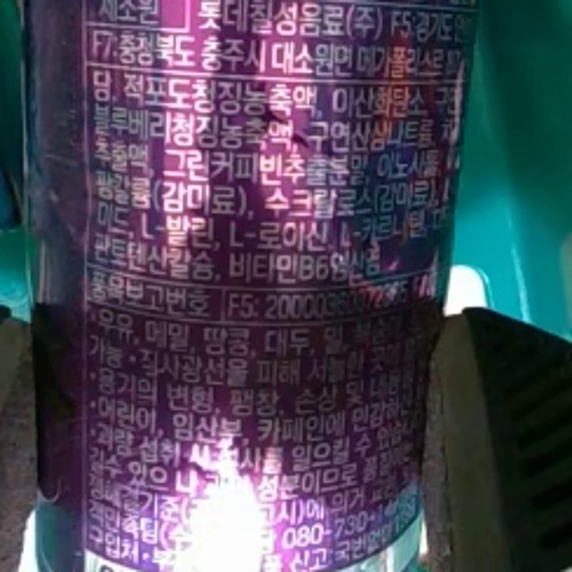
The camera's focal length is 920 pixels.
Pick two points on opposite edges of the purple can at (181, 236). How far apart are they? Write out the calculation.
Physical span ≈ 4.9 cm
Opposite edges: (31, 236), (451, 236)
Span in the image = 451 - 31 = 420 px
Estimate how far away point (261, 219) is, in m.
0.093
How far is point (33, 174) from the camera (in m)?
0.105
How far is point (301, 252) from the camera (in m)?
0.095
